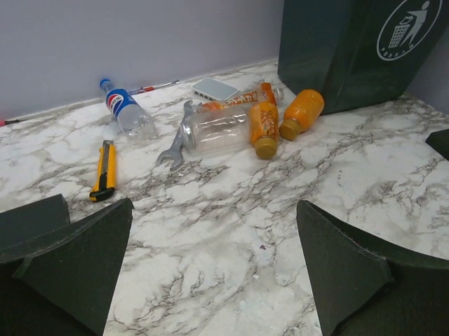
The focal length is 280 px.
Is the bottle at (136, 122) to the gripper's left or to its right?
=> I'd say left.
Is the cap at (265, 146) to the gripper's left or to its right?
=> I'd say right.
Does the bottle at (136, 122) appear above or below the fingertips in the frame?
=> In the frame, the bottle at (136, 122) is above the fingertips.
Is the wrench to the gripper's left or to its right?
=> I'd say left.
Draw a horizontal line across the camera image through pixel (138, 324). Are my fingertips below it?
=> No.
